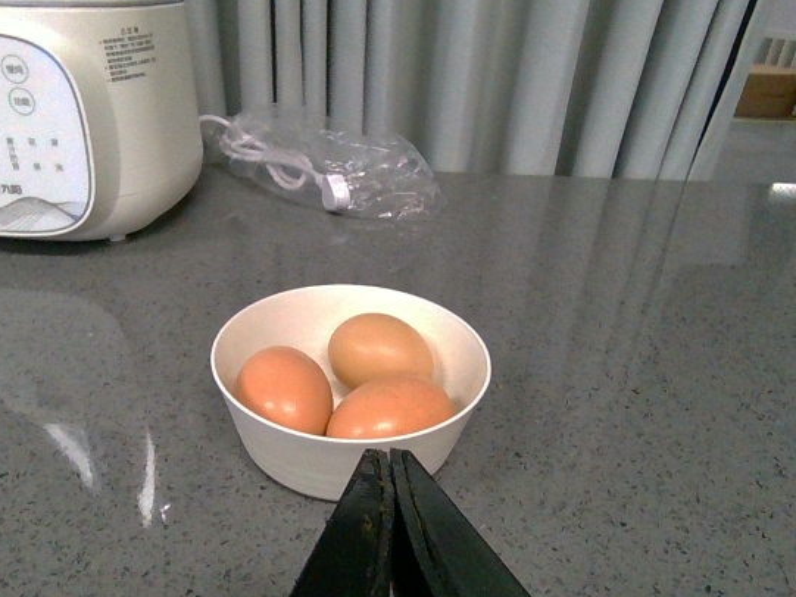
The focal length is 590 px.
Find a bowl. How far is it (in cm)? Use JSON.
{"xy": [314, 466], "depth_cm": 22.0}
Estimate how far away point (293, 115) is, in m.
0.58
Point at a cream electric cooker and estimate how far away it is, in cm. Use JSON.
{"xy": [33, 100], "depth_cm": 36.9}
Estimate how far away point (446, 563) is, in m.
0.07
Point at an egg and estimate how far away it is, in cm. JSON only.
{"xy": [372, 346], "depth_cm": 27.3}
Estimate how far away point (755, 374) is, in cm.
32.7
